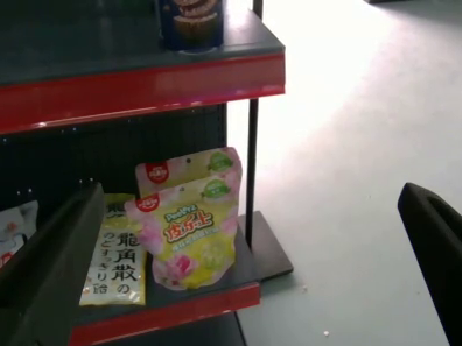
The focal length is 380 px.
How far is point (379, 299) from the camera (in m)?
1.317
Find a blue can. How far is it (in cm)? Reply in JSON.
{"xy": [191, 18], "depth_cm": 34.6}
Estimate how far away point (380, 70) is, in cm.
248.1
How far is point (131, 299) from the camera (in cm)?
65.0
